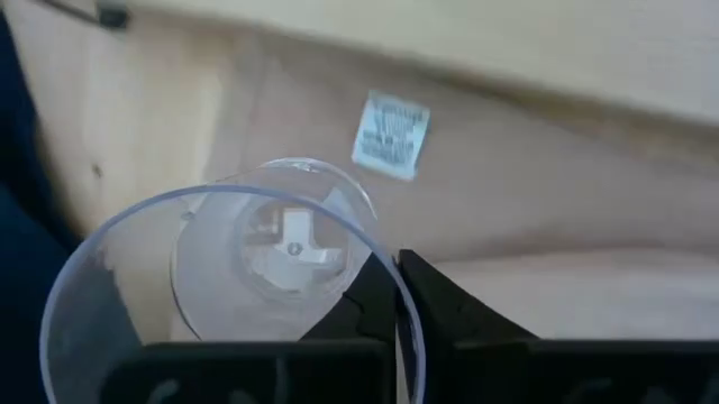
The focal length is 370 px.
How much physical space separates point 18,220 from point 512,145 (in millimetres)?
194

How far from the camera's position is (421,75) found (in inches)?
5.65

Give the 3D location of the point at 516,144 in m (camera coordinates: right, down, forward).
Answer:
(0.062, -0.025, 0.146)

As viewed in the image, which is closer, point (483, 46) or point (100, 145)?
point (483, 46)

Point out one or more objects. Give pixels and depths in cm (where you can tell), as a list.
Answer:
- clear glass (258, 269)
- white label (391, 134): 14.6 cm

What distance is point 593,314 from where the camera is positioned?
0.13 metres

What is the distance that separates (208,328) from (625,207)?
0.573ft

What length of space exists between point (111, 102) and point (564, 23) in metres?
0.17

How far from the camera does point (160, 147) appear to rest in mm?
151

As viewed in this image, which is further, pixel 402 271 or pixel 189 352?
pixel 402 271

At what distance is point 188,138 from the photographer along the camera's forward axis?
15.0 centimetres

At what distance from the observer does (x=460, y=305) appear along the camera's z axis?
2.76 inches

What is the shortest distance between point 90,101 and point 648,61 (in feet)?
0.65

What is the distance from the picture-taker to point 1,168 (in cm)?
13.8

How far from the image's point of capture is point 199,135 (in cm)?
14.9

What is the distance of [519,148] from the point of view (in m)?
0.15

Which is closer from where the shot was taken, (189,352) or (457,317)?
(189,352)

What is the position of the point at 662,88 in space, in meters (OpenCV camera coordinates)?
(0.082, -0.032, 0.099)
